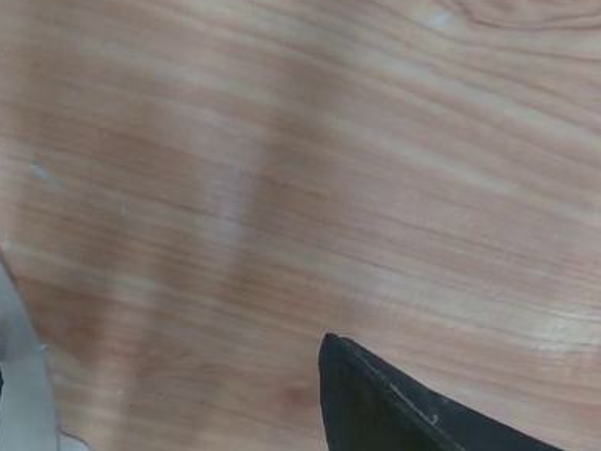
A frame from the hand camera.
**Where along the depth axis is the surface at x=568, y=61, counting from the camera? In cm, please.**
15.9

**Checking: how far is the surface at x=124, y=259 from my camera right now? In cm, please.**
14.4

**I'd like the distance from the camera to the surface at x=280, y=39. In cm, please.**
14.1

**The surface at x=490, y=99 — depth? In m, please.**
0.156

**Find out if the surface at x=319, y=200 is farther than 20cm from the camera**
no

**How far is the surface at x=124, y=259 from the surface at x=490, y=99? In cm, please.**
8.6

